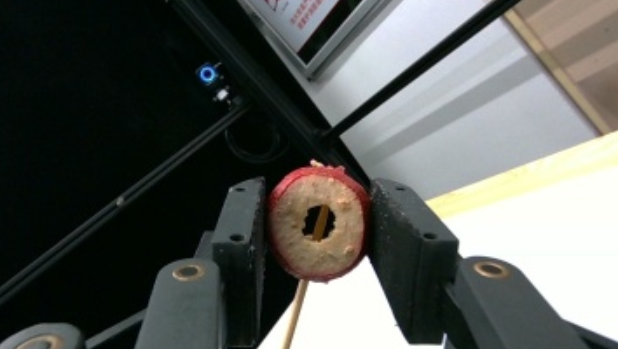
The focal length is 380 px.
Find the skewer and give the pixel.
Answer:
(288, 332)

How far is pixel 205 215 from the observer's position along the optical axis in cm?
135.4

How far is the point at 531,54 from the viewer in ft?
4.220

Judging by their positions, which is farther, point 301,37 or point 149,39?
point 301,37

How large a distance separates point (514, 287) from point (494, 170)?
1621mm

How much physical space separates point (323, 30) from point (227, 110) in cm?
52.3

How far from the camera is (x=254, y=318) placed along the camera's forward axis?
0.237ft

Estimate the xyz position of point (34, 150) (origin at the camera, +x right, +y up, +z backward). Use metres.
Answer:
(-0.850, 0.074, -1.121)

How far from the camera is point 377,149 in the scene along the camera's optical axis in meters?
1.773

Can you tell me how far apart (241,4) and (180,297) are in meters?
1.838

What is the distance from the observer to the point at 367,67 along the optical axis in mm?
1589

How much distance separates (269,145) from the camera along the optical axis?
157.8 cm

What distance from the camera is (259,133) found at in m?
1.566

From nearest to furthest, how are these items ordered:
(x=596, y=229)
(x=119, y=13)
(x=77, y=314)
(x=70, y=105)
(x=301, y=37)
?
(x=596, y=229) < (x=77, y=314) < (x=70, y=105) < (x=119, y=13) < (x=301, y=37)

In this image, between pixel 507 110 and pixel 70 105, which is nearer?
pixel 70 105

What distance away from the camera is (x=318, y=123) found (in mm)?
1609

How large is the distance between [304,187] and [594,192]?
0.305m

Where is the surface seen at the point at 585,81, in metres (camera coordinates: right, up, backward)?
(0.906, 0.306, -1.301)
